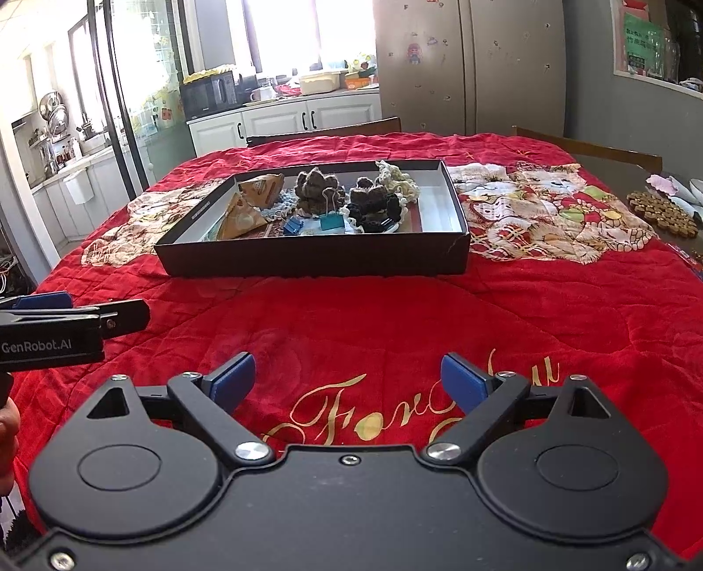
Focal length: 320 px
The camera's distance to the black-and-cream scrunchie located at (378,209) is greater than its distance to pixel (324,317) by 0.102 metres.
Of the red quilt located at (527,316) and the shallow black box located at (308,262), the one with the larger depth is the shallow black box.
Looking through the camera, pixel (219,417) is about 0.066 metres away.
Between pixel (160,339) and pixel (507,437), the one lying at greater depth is pixel (160,339).
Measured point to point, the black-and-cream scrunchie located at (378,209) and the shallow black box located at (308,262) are 0.113 metres apart.
